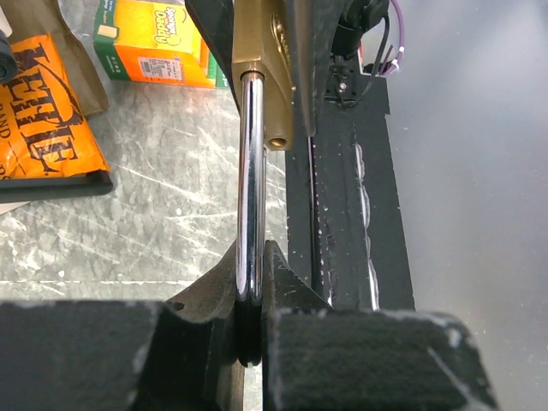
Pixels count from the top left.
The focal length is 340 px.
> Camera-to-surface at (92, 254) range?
37.6cm.
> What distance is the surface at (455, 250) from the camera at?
44.8cm.
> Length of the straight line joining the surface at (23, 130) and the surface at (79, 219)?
10.8cm.
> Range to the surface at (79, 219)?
38.5cm.
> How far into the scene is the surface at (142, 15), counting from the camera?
40.3cm.
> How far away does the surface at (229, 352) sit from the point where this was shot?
6.0cm.
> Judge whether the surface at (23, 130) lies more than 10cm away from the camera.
Yes.
